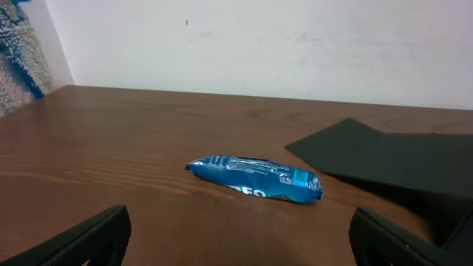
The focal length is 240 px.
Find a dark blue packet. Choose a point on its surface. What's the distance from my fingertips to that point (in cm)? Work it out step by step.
Where the fingertips would meet: pixel (235, 218), depth ≈ 9.5 cm
Dark blue packet: pixel (264, 178), depth ≈ 31.2 cm
Ahead = object depth − fingertip depth = 31.2 − 9.5 = 21.7 cm
Right of the fingertips ≈ 3.6 cm
Down from the fingertips ≈ 2.4 cm
Straight-line distance = √(ahead² + right² + down²) = √(21.7² + 3.6² + 2.4²) = 22.1 cm
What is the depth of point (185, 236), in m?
0.273
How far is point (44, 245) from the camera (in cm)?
6.2
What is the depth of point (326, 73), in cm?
57.7
